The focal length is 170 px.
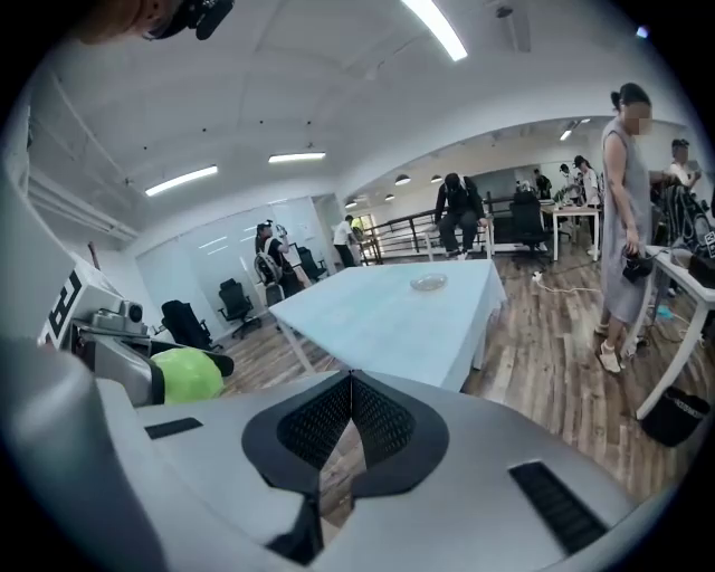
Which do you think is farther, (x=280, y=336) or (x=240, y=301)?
(x=240, y=301)

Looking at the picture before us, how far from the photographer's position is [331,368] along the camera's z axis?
144.1 cm

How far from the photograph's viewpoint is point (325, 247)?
4.43 meters

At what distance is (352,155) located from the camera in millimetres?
3715

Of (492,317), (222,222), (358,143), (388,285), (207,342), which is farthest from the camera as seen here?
(358,143)

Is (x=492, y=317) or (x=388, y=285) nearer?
(x=388, y=285)

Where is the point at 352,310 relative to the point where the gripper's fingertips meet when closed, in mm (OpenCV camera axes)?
(-6, 51, 627)

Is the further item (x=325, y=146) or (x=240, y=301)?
(x=325, y=146)

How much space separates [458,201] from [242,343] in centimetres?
402.8

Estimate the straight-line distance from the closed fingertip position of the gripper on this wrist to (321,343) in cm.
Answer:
49.5

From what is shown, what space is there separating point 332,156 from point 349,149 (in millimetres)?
531

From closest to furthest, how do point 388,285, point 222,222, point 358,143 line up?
point 388,285
point 222,222
point 358,143

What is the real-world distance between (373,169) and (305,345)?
404.1cm

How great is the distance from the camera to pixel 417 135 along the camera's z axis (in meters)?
2.54

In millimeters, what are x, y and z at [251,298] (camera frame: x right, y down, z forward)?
(-2257, 274, 3357)

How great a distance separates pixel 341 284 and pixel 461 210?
2068mm

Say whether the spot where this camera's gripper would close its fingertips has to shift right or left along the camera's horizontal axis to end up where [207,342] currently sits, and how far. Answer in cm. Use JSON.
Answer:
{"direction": "left", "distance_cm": 228.7}

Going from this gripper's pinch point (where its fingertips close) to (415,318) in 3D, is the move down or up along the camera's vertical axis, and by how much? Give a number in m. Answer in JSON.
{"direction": "down", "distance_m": 0.053}

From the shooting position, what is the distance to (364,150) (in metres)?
3.42

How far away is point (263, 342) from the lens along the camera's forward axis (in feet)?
7.75

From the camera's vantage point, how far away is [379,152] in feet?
10.65

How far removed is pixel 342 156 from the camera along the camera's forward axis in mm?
3916

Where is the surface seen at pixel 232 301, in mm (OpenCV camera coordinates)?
(-2419, 292, 2916)

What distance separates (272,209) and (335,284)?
3.42m

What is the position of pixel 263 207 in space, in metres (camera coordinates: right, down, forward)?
(-2.093, -1.799, 3.362)

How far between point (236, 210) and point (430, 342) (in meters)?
4.14

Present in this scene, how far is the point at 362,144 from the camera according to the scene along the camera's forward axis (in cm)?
336.1
